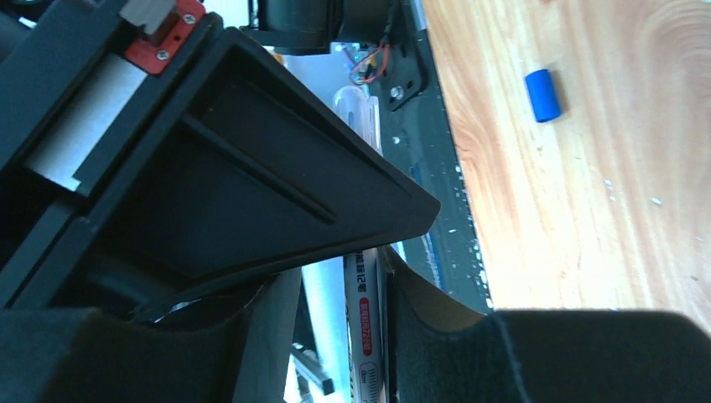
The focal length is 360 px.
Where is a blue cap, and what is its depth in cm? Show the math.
Position in the image: (539, 81)
Endpoints: (536, 71), (549, 120)
Apparent size = sqrt((549 - 536)**2 + (120 - 71)**2) = 51 px
Actual size ~ 3.2 cm
Distance from the camera = focal length * actual size / apparent size = 360 * 3.2 / 51 = 22.6 cm
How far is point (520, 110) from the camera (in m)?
0.258
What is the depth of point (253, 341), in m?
0.076
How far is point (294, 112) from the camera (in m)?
0.099
